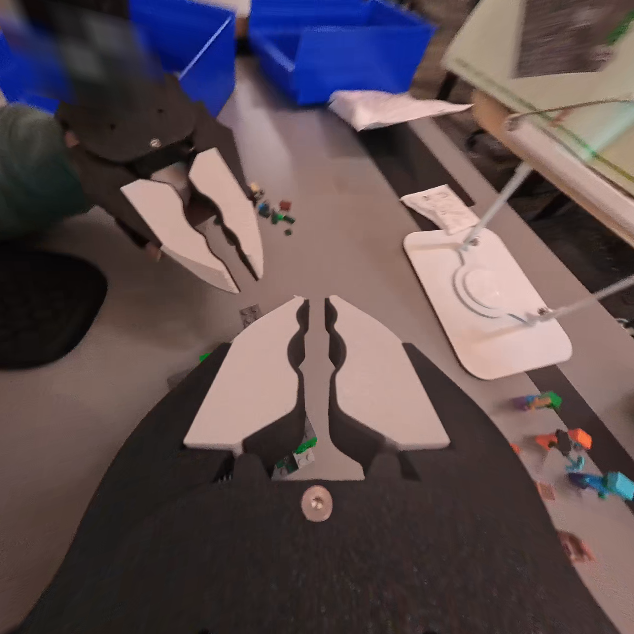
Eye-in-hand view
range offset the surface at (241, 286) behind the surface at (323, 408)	5.2 cm
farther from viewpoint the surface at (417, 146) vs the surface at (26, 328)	The surface at (417, 146)
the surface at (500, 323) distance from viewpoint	34.3 cm
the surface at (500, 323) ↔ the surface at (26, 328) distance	51.4 cm
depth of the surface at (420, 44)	50.5 cm
